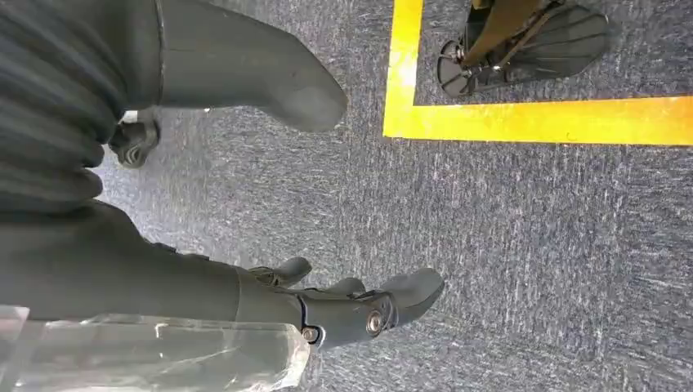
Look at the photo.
Pixel <660, 314> sits 465 mm from the camera.
The camera depth at pixel <159, 198> is 1237 mm.
In this image, the depth of pixel <306, 188> is roughly 833 mm.
Weighing pixel <630, 63> against pixel <501, 102> for camera distance, the nearer is pixel <630, 63>.
The estimated depth of pixel <621, 329> from the camera is 490 mm.
